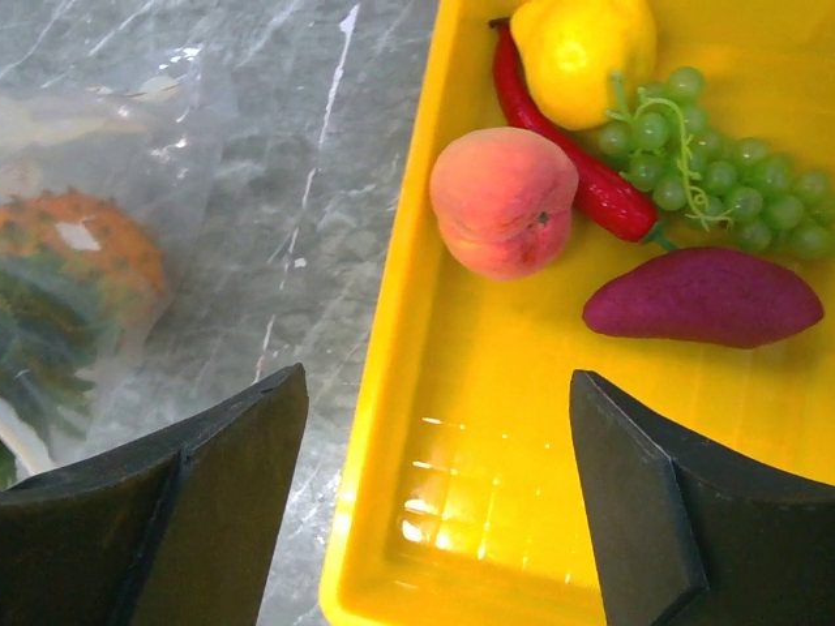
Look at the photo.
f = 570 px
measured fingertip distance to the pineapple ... 24.3 centimetres
